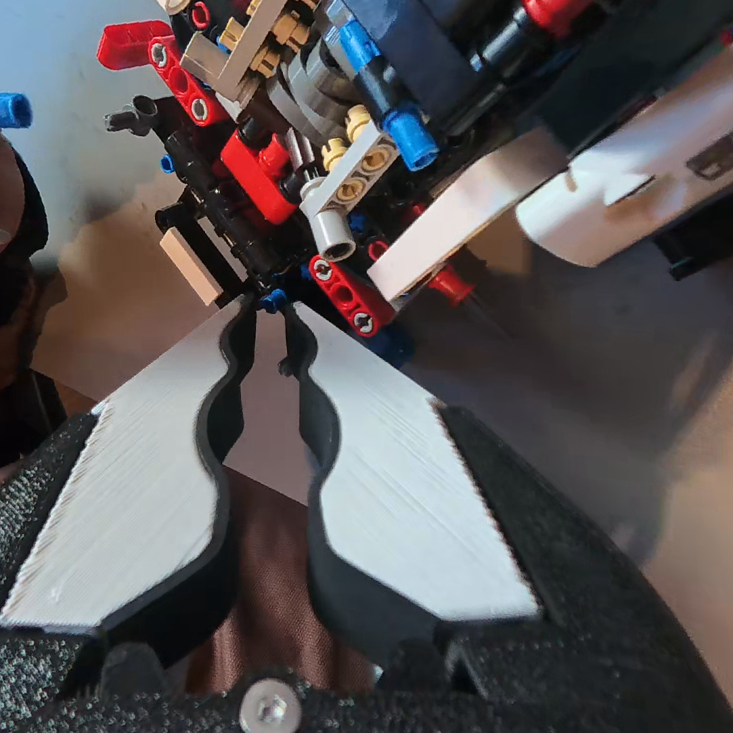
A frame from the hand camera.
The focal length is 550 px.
What is the distance between the camera and pixel column 255, row 119?
(1) 35 centimeters (2) 20 centimeters (3) 12 centimeters
-> (3) 12 centimeters
Checking: how far is pixel column 460, row 347 from my camera right now?
(1) 8 centimeters (2) 32 centimeters (3) 16 centimeters (4) 66 centimeters
-> (3) 16 centimeters
Camera-to-pixel column 74, row 151 range?
(1) 49 centimeters (2) 31 centimeters (3) 78 centimeters (4) 20 centimeters
-> (4) 20 centimeters
Give the depth of pixel column 486, row 95 relative to the camera.
(1) 3 centimeters (2) 7 centimeters (3) 16 centimeters (4) 35 centimeters
-> (2) 7 centimeters
